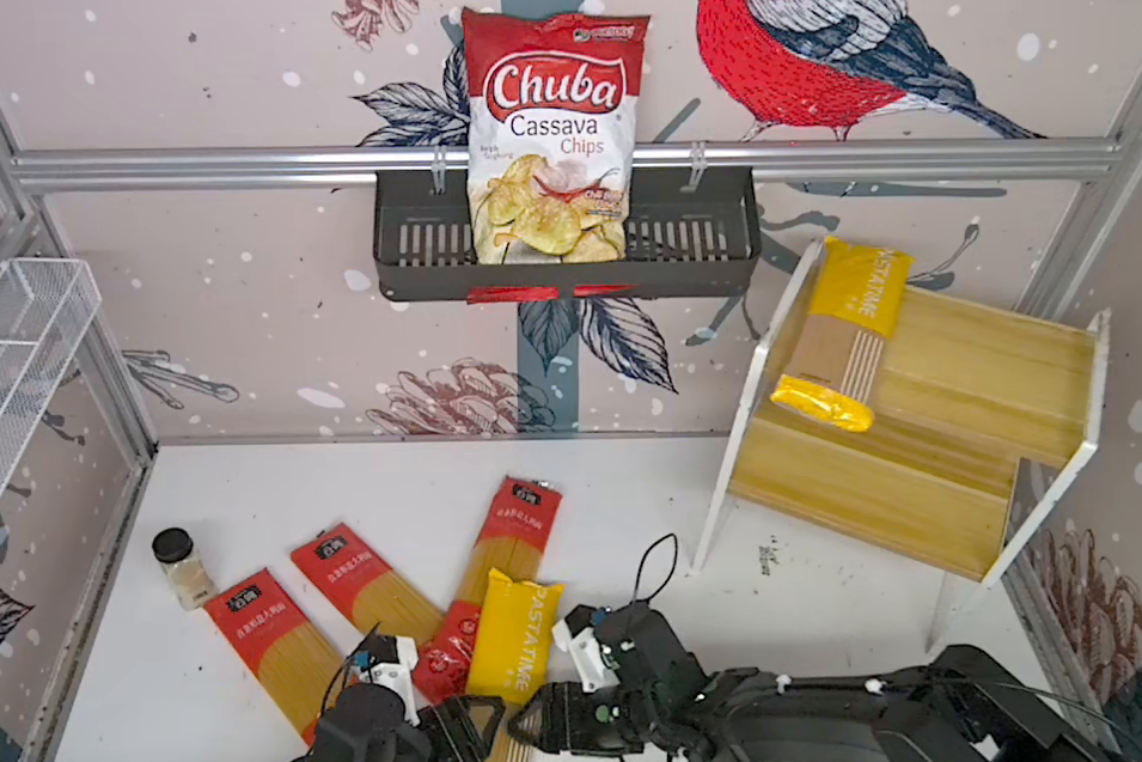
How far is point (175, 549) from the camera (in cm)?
99.5
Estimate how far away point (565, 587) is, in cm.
105.8
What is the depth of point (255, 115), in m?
0.935
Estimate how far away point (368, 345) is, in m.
1.172
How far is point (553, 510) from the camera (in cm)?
114.6
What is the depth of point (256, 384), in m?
1.213
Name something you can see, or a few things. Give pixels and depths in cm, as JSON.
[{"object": "Chuba cassava chips bag", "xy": [549, 158], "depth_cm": 87.8}, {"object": "black hanging wire basket", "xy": [692, 232], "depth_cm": 96.2}]
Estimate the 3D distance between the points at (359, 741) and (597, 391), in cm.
70.3
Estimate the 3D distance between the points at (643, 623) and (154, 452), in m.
0.825
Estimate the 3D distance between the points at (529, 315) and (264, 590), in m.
0.486
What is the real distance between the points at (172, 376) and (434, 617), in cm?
51.7
